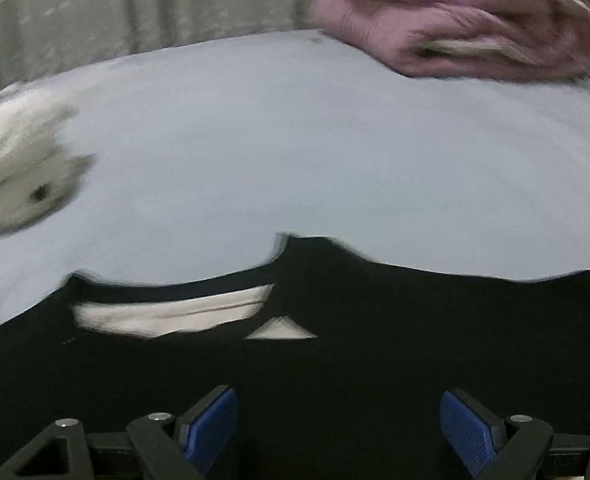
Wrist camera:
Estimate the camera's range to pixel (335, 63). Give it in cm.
Around 78.4 cm.

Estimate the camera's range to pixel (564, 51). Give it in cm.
Around 70.4 cm.

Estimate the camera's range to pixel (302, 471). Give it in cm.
Around 14.8 cm.

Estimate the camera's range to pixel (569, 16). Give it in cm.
Around 67.3 cm.

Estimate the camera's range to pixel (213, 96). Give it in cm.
Around 62.5 cm.

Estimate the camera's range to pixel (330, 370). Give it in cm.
Around 18.8 cm.

